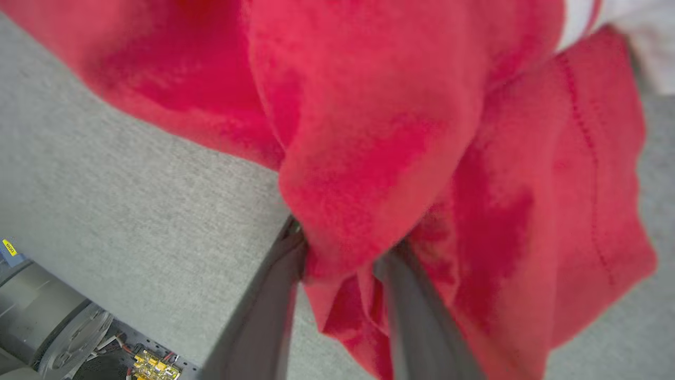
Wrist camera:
Q: Checking: how far is pixel [596, 346] from my camera right now (m)? Leave out the unit.
A: 0.121
Q: Tell me the distance from the viewpoint to pixel [611, 338]. I need it in m. Leave out the unit.
A: 0.118
Q: Compute the depth of pixel [571, 361] in camera coordinates. I need it in m. Leave out the unit.
A: 0.126
Q: How far from the camera would you say pixel [580, 349] is (m)? Leave out the unit.
A: 0.122
Q: What's the spatial distance between pixel [571, 361] and pixel [596, 346] (m)? Leave out the unit.
A: 0.014
Q: Distance between pixel [580, 349] and pixel [611, 338] please
I need it in m. Leave out the unit.
A: 0.016
